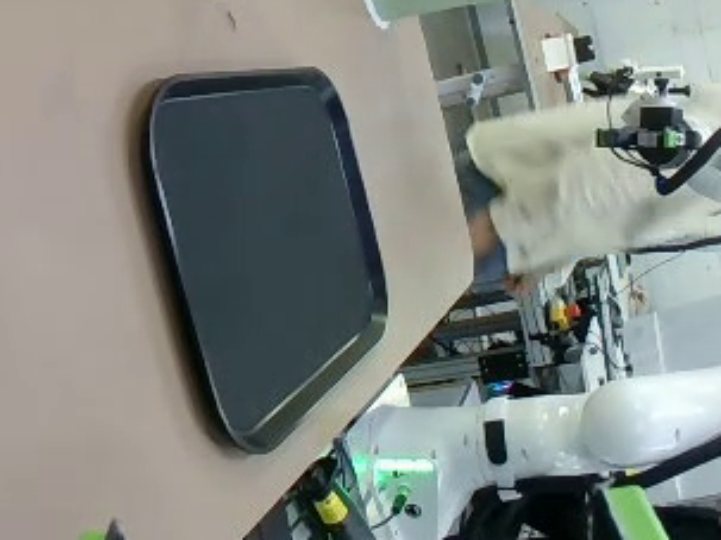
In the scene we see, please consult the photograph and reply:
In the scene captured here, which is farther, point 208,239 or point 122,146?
point 208,239

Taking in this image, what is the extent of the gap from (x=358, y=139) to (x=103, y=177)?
1.459 ft

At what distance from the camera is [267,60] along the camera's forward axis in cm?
71.0

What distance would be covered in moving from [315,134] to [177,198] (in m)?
0.257

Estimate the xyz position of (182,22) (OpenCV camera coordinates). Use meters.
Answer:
(-0.128, -0.175, 0.587)

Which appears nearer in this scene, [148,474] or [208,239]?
[148,474]

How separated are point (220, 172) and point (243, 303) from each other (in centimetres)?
9.4

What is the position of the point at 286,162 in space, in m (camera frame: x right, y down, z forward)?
(-0.061, -0.089, 0.711)

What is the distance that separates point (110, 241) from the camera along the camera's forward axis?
48.0cm

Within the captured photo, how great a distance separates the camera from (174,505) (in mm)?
496

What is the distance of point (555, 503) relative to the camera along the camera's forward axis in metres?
2.921

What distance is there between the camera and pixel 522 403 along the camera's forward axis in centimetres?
109.0

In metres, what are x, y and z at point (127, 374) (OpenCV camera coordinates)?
(-0.132, 0.060, 0.475)

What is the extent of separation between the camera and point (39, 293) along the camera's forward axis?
417 millimetres

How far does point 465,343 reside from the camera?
2.736m

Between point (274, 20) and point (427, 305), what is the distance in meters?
0.409

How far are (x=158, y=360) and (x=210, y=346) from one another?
0.058 metres

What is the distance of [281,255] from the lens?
0.680 metres

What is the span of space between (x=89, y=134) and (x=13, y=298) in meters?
0.119

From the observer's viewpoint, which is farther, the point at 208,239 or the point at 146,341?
the point at 208,239

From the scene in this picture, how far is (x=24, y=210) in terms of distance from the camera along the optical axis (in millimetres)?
416
